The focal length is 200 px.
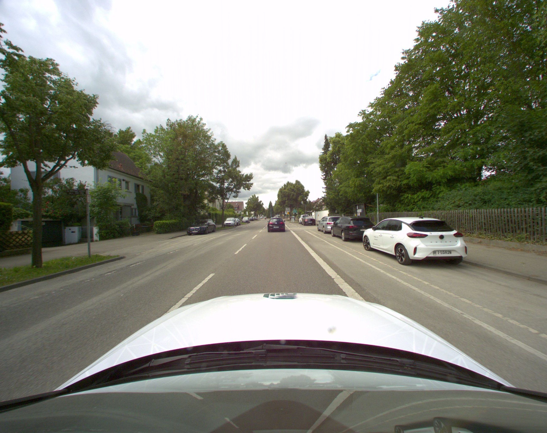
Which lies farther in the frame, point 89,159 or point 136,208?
point 136,208

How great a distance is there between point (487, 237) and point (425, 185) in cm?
561

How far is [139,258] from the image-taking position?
28.2 feet

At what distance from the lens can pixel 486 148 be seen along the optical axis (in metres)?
10.8

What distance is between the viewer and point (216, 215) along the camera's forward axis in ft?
132

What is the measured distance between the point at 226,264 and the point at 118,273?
3124 millimetres

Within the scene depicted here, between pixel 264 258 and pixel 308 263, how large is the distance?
1729mm

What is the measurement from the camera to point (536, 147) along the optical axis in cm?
731

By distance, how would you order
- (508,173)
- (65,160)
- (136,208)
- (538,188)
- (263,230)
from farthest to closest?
(136,208), (263,230), (508,173), (65,160), (538,188)

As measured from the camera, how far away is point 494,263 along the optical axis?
227 inches

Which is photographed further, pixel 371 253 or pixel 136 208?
pixel 136 208

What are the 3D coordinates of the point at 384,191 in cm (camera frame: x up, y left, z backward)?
(171, -785, -1502)

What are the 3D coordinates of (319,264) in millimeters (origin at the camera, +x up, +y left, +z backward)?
(-1533, -1350, -6519)

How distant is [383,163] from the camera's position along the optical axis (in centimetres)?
1498

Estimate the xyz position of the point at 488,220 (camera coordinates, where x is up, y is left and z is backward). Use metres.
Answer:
(-0.22, -8.68, -8.40)

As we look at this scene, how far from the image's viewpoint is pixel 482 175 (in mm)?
13955

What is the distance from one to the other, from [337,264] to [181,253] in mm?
6882

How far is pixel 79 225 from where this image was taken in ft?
55.7

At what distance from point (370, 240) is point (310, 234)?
804 cm

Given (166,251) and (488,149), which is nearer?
(166,251)

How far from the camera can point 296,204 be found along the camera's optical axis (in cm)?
4759

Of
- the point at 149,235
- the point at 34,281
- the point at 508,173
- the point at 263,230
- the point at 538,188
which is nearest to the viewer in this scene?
the point at 34,281

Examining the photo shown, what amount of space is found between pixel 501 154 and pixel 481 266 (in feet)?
25.4
